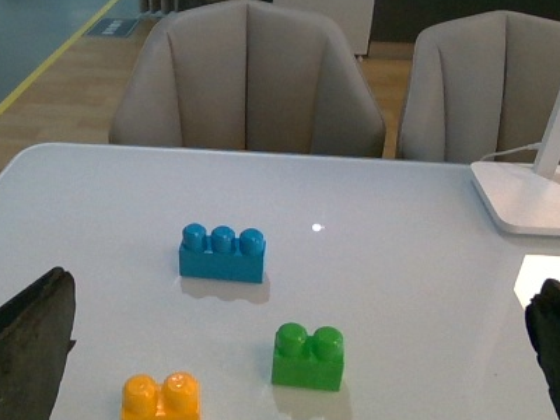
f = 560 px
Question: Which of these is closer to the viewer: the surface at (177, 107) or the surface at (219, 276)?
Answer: When the surface at (177, 107) and the surface at (219, 276) are compared by distance to the camera, the closer is the surface at (219, 276).

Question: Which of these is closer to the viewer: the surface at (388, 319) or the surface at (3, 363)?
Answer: When the surface at (388, 319) and the surface at (3, 363) are compared by distance to the camera, the closer is the surface at (3, 363).

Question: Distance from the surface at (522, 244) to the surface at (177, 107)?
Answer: The segment joining the surface at (177, 107) and the surface at (522, 244) has a length of 582 mm.

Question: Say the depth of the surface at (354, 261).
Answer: Measured from the camera, the surface at (354, 261) is 684 mm away.

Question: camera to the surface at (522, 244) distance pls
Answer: Relative to the camera, the surface at (522, 244) sits at a depth of 738 mm.

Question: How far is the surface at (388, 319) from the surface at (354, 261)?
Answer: The Euclidean distance from the surface at (388, 319) to the surface at (354, 261) measures 102 mm.

